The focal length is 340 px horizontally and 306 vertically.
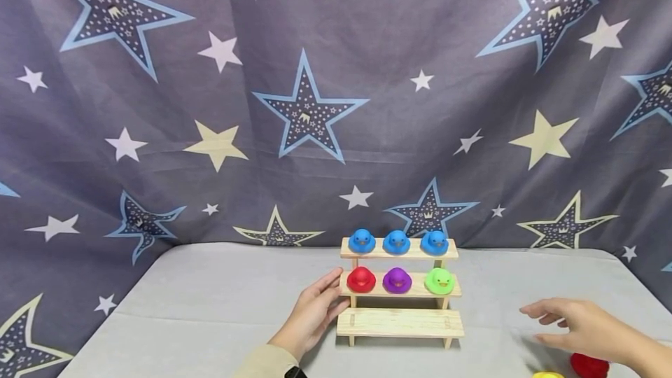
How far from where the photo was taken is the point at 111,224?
2.076ft

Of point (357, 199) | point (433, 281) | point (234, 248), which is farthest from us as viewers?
point (234, 248)

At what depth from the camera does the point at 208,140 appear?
664 millimetres

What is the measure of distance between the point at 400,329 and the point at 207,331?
328mm

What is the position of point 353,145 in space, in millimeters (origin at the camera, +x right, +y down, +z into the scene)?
(31, -83, 595)

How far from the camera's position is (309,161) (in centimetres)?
62.1

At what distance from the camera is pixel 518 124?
59.6 cm

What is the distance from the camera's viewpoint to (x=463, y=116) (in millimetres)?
544

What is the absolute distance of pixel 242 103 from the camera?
62.3cm

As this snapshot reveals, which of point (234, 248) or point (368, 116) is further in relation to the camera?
point (234, 248)

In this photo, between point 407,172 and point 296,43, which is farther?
point 407,172

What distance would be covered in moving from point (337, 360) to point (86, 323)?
43.9 cm

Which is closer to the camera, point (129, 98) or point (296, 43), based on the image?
point (296, 43)

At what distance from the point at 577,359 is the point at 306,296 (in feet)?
1.36

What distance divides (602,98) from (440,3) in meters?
0.30

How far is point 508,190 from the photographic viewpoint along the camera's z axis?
2.129ft

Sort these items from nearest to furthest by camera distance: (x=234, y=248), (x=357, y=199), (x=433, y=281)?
(x=433, y=281) < (x=357, y=199) < (x=234, y=248)

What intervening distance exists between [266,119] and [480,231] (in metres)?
0.50

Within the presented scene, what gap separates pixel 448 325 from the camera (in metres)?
0.51

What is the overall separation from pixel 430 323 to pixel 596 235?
1.508 feet

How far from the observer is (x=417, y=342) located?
20.70 inches

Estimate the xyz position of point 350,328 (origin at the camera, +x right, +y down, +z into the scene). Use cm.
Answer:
(2.2, 24.6, 51.9)

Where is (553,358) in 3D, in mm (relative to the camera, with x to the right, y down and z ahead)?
(338, 291, 480)
